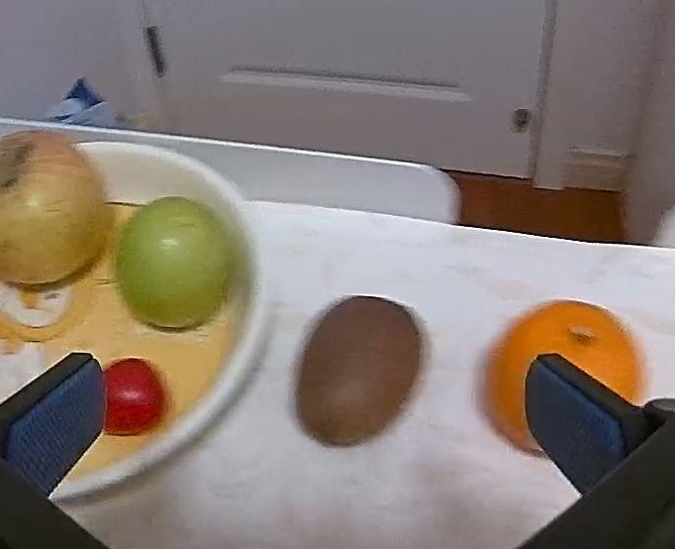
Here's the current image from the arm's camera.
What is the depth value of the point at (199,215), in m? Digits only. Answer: 0.31
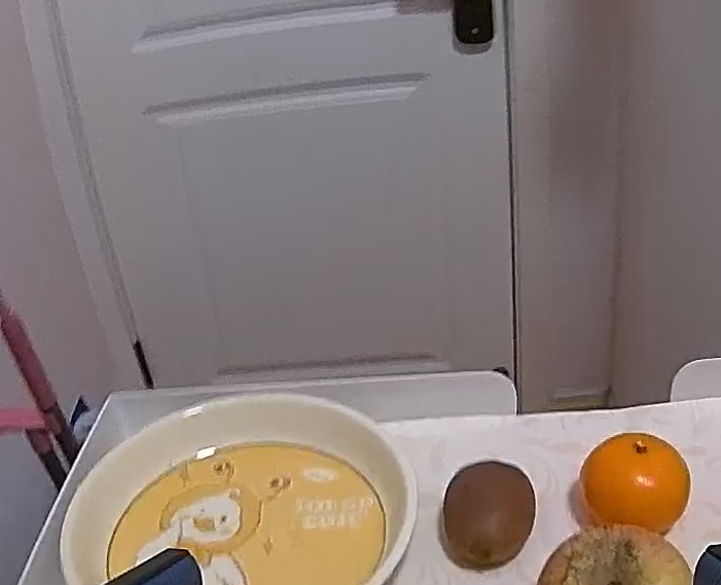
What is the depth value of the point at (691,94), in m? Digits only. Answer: 0.89
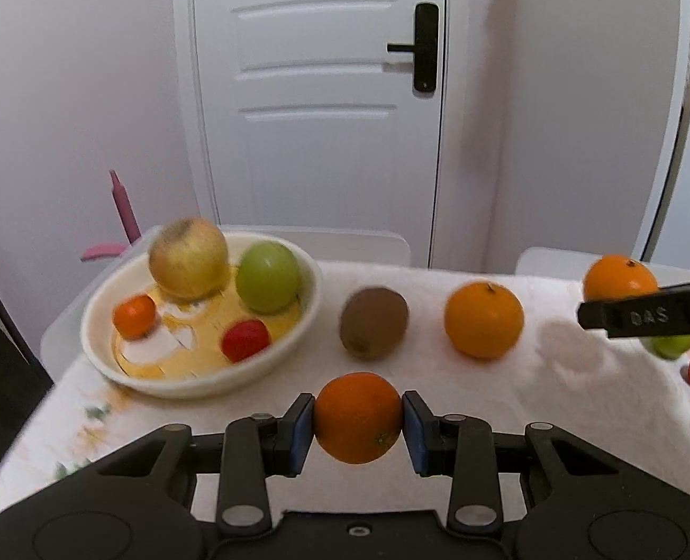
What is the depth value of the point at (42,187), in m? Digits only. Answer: 0.65
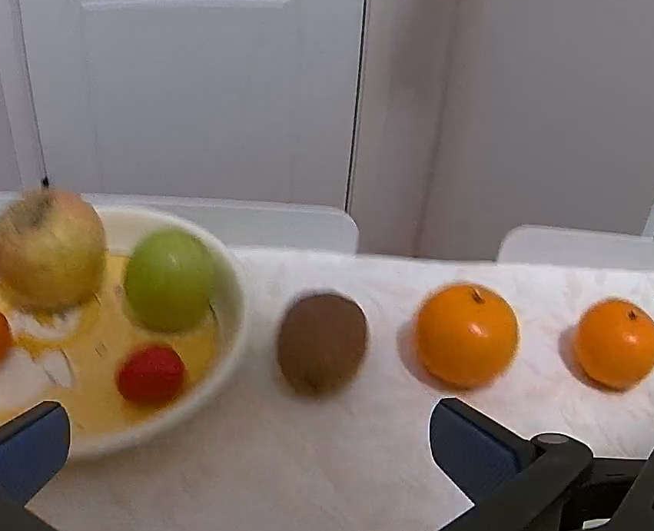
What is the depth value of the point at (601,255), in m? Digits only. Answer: 0.41
